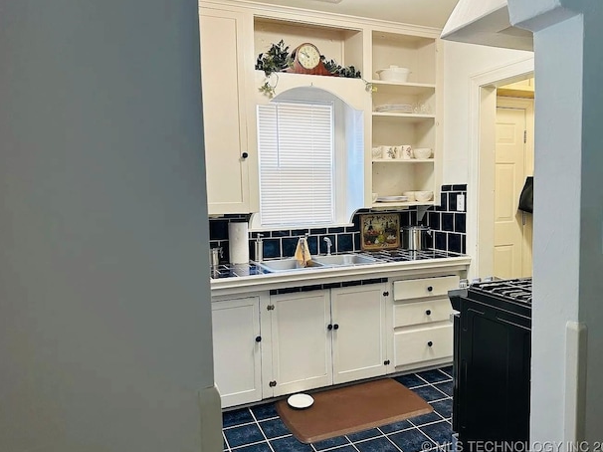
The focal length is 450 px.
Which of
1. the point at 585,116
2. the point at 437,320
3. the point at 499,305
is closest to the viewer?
the point at 585,116

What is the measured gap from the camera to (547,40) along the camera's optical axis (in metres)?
1.31

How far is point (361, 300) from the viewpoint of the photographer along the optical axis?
305 centimetres

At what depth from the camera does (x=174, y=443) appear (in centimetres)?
84

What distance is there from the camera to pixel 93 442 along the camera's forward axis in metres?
0.79

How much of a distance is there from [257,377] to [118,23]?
2404 millimetres

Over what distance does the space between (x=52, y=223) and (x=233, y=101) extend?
229 cm

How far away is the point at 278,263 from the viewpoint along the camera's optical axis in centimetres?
328

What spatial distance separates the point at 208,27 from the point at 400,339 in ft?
7.90

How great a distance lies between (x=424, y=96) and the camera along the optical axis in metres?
3.62

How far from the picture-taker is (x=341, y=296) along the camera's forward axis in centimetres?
299

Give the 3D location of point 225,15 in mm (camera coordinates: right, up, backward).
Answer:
(-474, 1312, -2818)

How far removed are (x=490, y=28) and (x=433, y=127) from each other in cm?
197

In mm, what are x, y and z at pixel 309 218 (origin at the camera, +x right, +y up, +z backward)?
(67, 59, -3540)

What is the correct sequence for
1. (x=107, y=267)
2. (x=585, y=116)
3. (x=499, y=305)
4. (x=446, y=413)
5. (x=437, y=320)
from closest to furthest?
(x=107, y=267)
(x=585, y=116)
(x=499, y=305)
(x=446, y=413)
(x=437, y=320)

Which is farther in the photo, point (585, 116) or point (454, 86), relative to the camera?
point (454, 86)

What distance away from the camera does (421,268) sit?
3.16 m

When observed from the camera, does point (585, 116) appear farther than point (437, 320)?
No

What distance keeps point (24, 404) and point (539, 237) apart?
4.46ft

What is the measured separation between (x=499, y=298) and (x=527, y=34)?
97cm

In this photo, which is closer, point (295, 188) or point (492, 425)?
point (492, 425)

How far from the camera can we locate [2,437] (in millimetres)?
730

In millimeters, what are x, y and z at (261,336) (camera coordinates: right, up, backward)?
(-246, -673, -2782)
